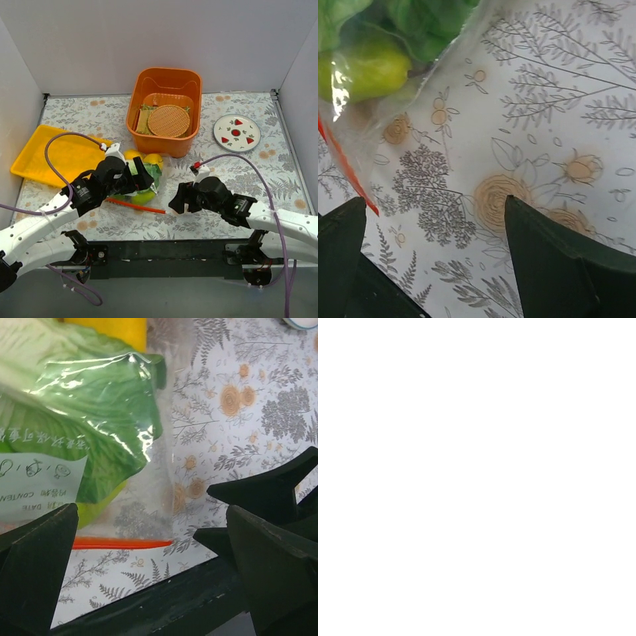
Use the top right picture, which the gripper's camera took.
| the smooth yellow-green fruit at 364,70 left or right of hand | Left. |
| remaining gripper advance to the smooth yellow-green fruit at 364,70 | 0.082 meters. |
